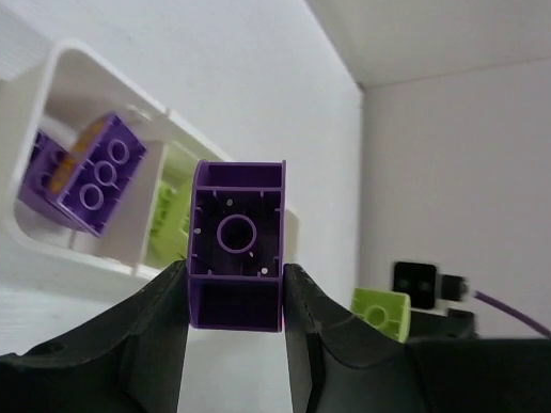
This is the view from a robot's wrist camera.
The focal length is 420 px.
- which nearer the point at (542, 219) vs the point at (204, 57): the point at (204, 57)
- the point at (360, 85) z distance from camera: 88.6 cm
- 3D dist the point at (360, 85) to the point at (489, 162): 29.7 cm
